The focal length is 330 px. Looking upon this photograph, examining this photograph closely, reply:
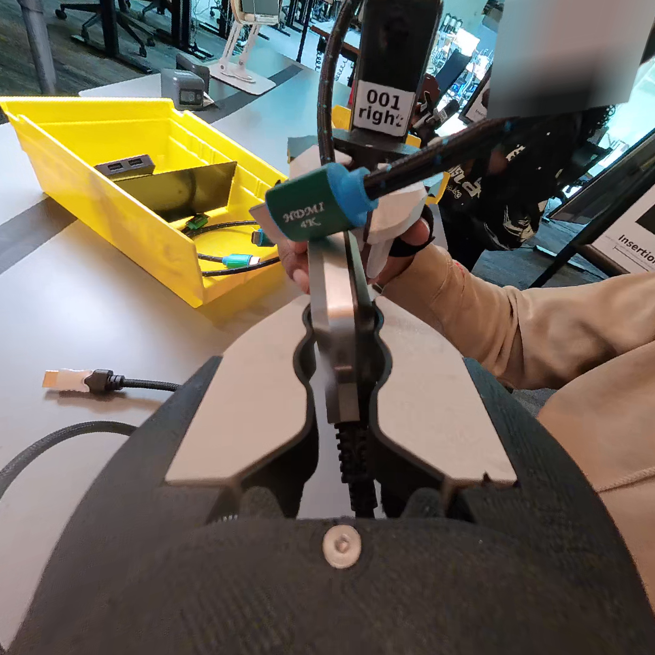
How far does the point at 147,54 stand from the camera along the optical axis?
290.2 centimetres

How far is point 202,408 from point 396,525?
1.98 inches

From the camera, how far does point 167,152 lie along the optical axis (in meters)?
0.542

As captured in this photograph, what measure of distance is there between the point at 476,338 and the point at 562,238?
4.191 meters

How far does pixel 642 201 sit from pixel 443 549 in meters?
0.756

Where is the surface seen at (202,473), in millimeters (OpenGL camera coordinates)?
(-24, -29, -65)

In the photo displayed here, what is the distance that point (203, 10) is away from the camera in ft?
12.881

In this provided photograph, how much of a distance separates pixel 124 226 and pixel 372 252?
1.049 ft

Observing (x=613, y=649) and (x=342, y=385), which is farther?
(x=342, y=385)

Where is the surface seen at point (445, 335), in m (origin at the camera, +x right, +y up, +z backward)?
(0.153, -0.011, -0.410)

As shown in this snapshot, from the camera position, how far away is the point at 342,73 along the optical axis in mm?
2824

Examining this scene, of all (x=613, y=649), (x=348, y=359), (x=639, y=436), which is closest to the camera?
(x=613, y=649)

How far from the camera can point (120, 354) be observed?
329 mm

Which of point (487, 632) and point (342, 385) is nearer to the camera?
point (487, 632)

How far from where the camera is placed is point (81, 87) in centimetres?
214.2

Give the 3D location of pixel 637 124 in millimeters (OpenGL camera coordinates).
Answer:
(3648, 2372, -3591)

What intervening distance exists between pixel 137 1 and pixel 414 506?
18.080ft

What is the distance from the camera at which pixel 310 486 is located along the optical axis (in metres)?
0.303

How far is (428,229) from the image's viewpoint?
230 millimetres

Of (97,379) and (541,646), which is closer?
(541,646)

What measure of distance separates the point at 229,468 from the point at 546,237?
4.242 meters

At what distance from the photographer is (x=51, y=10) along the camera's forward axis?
9.230 feet

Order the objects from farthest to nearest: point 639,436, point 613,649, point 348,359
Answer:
point 639,436 → point 348,359 → point 613,649
